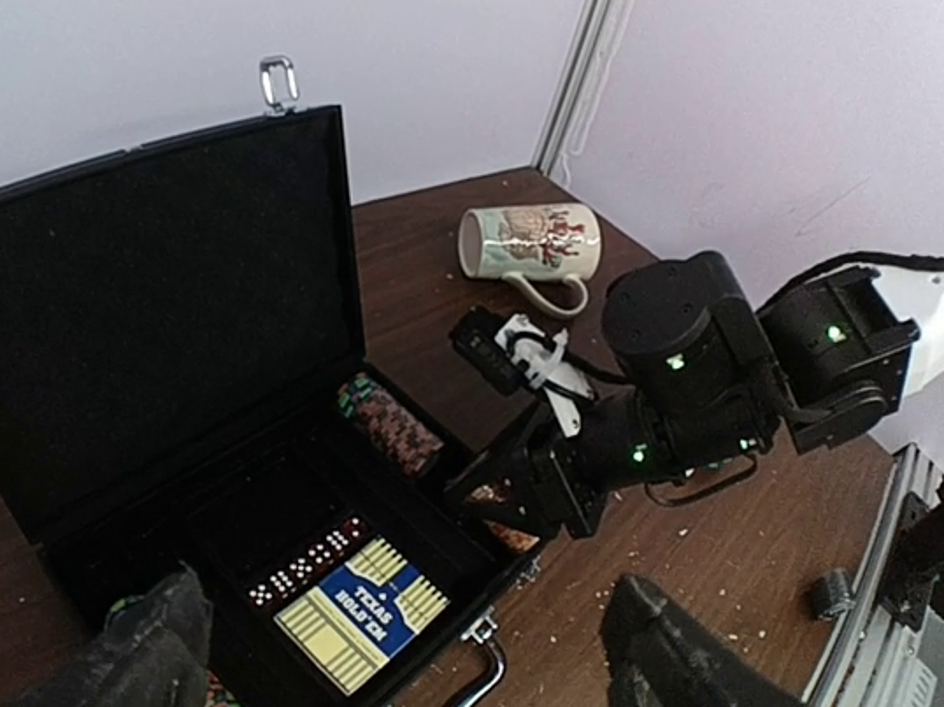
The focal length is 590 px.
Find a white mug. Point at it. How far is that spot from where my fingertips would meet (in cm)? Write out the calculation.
Where the fingertips would meet: at (406, 611), depth: about 9.3 cm
White mug: at (520, 244), depth: about 60.9 cm
Forward = object depth - fingertip depth = 60.9 - 9.3 = 51.6 cm
Right of the fingertips: about 12.4 cm
Down from the fingertips: about -11.7 cm
Distance = sqrt(forward^2 + right^2 + down^2) = sqrt(51.6^2 + 12.4^2 + (-11.7)^2) = 54.3 cm
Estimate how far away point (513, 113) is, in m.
0.84
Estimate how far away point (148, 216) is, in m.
0.32
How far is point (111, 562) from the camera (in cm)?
32.0
